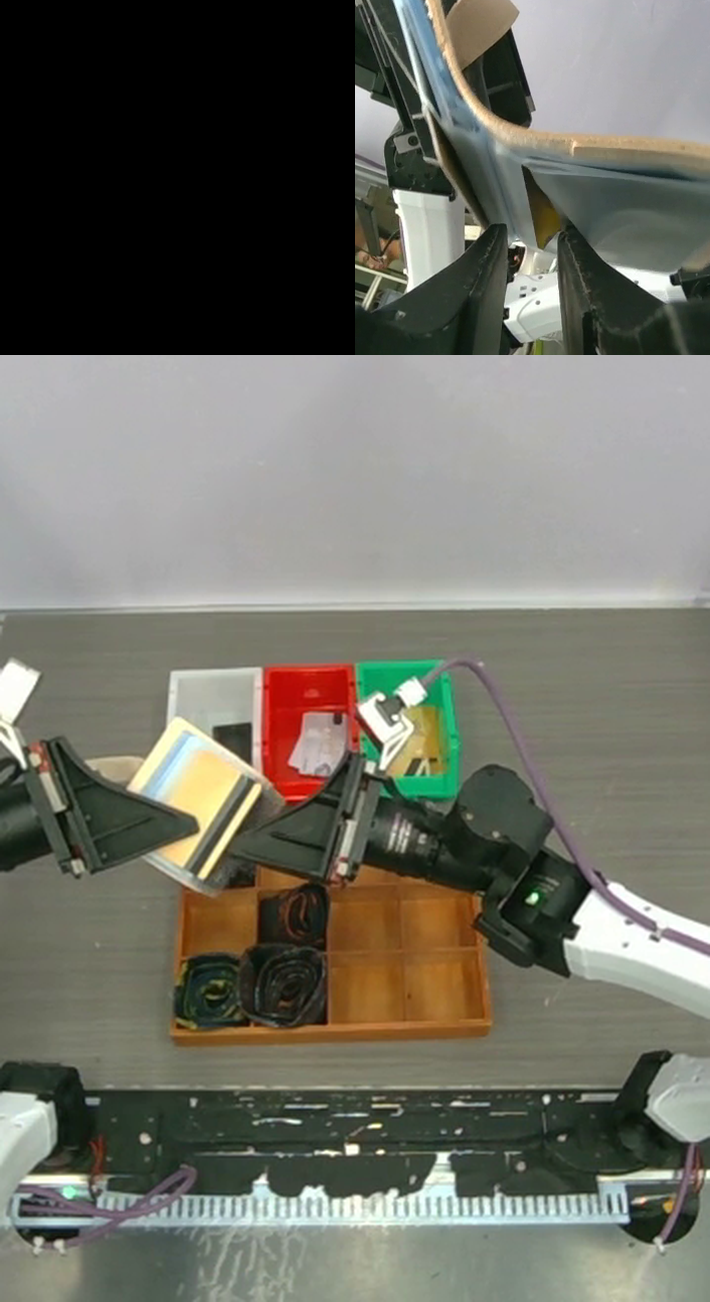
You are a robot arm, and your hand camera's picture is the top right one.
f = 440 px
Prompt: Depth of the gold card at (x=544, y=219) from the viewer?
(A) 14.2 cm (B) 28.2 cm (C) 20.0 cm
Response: (A) 14.2 cm

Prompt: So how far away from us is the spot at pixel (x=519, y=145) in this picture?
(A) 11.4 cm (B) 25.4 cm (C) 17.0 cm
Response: (A) 11.4 cm

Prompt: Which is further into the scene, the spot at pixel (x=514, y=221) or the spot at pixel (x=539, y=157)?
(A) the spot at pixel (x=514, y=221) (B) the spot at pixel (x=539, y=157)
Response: (A) the spot at pixel (x=514, y=221)

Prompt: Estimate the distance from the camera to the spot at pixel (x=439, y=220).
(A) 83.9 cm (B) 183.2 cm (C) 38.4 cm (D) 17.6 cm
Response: (C) 38.4 cm

